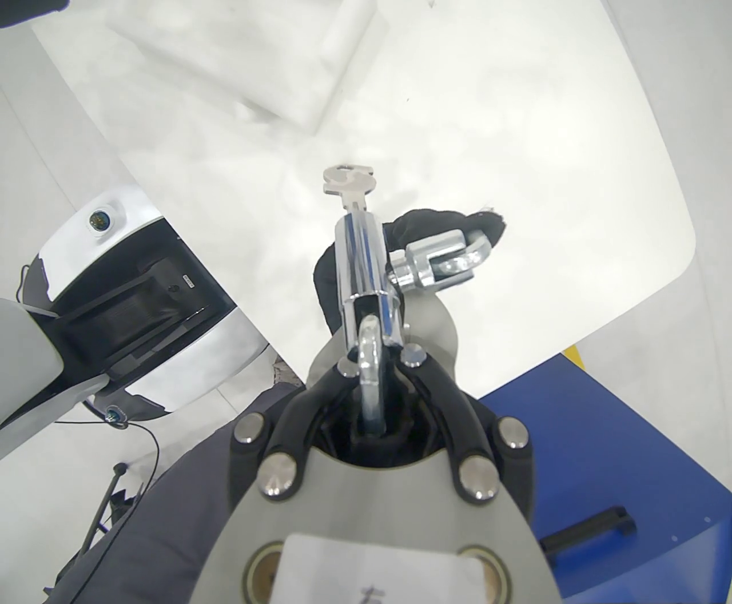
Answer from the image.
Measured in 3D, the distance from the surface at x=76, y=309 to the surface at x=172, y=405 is 0.37 metres.
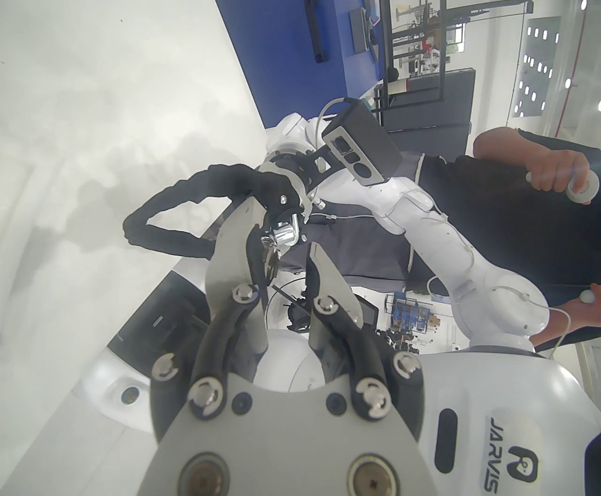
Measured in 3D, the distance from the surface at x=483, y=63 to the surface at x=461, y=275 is 6.66 metres.
